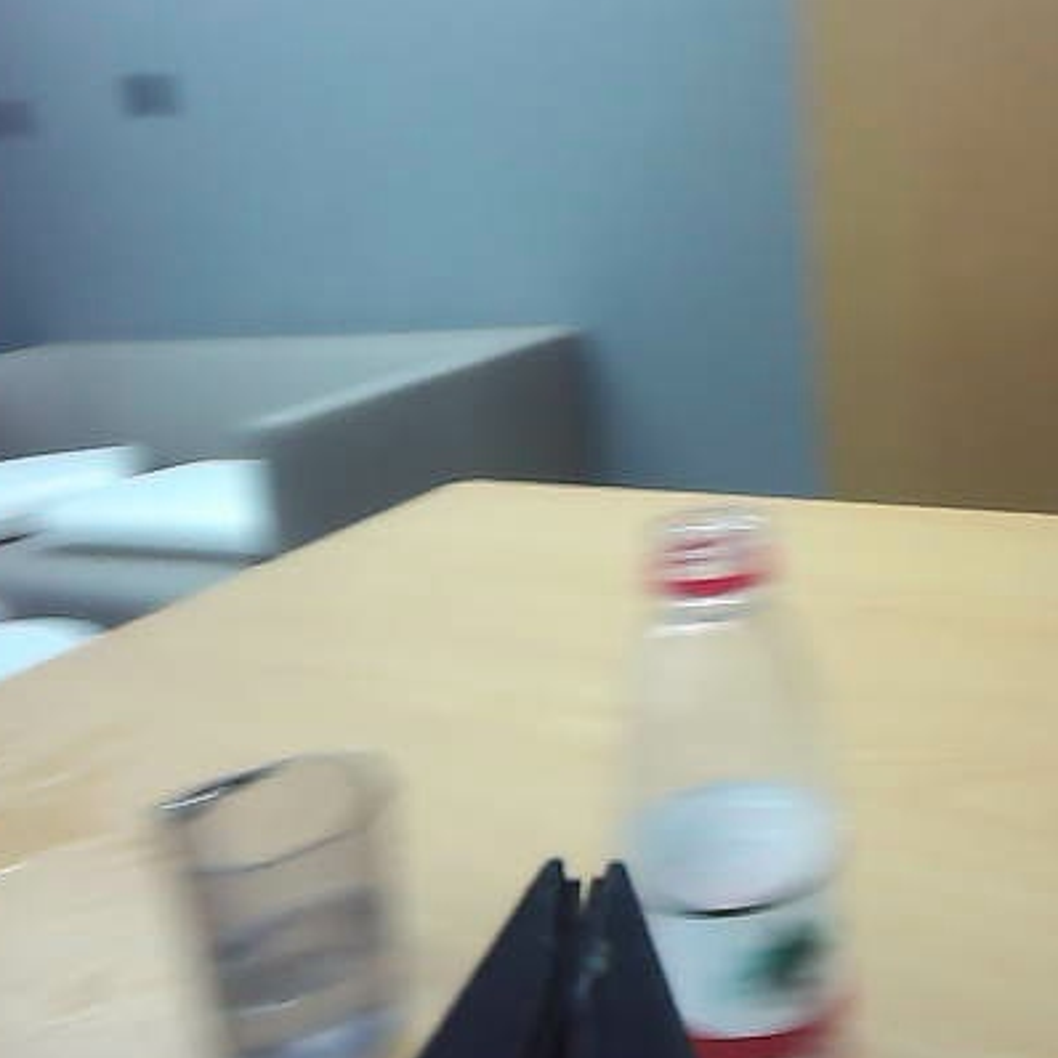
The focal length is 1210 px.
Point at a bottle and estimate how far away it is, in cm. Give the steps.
Position in the image: (729, 838)
Edges: (628, 797), (830, 797)
Size in pixels = 830 − 628 = 202 px
Real size ≈ 5.8 cm
Distance from the camera = focal length × real size / size in pixels = 1210 × 5.8 / 202 = 34.7 cm
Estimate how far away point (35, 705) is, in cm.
85.0
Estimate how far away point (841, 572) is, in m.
0.926
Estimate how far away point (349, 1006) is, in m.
0.445
